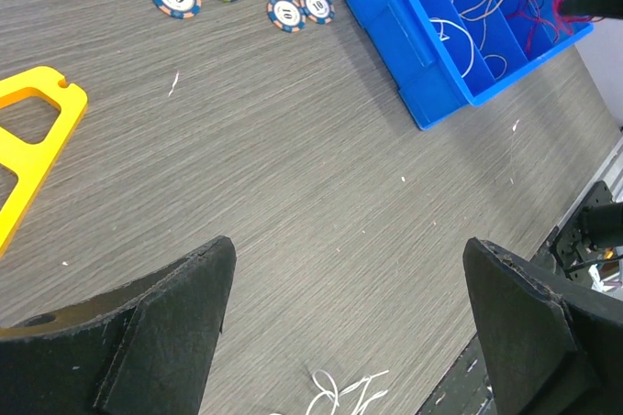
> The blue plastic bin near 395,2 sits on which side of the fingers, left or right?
right
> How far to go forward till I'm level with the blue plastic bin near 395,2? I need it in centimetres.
approximately 32.0 cm
